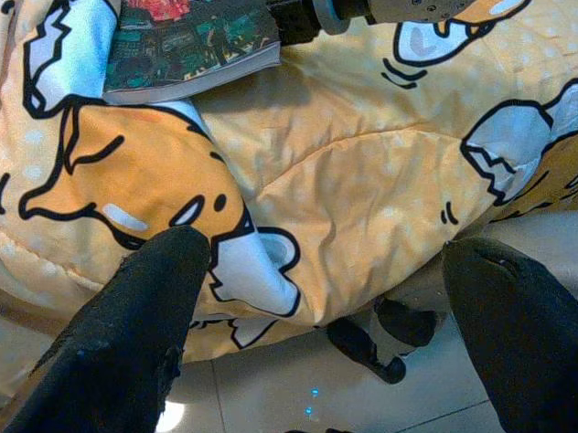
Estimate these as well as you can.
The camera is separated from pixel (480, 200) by thirty-nine centimetres.
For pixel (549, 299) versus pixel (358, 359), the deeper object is pixel (358, 359).
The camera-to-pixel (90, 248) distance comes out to twenty-seven centimetres.
